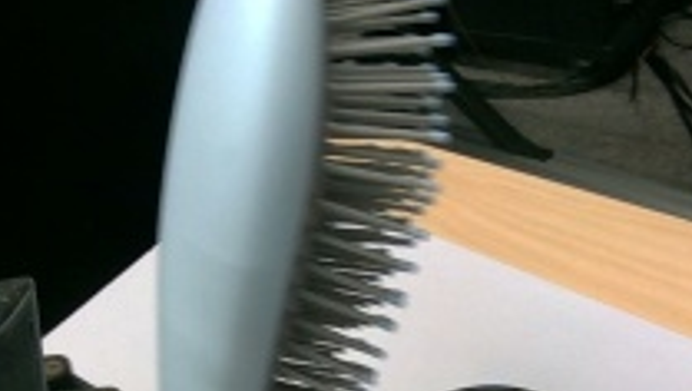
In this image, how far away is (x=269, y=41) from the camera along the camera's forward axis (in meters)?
0.12

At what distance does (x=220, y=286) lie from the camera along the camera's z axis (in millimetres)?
122

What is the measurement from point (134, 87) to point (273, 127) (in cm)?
110.5

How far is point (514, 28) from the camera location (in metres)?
1.72

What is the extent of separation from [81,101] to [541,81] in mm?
1073

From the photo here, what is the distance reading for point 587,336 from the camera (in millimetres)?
392

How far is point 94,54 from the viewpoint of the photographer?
1.10 meters

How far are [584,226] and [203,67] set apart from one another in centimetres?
40.4

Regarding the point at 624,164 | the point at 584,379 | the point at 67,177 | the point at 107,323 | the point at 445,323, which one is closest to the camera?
the point at 584,379

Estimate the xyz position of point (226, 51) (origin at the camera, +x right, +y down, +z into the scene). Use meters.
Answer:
(-0.021, -0.025, 0.126)

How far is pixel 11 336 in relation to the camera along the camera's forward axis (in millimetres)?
74

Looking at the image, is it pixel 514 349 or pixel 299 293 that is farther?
pixel 514 349

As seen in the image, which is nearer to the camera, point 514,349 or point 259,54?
point 259,54

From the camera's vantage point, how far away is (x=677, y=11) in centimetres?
179.2

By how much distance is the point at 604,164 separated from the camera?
1.48m

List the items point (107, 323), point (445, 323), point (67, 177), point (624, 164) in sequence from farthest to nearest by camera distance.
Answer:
point (624, 164), point (67, 177), point (107, 323), point (445, 323)

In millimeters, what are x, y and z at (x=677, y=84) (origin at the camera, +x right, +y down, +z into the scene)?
(703, -233, 1576)

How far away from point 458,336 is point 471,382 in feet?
0.11

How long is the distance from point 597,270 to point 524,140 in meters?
1.16

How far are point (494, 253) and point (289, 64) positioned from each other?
38.7cm

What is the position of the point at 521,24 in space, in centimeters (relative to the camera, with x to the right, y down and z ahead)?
(40.1, -38.8, 170.5)

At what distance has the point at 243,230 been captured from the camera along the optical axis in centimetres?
12.1

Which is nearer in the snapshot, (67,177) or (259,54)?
(259,54)
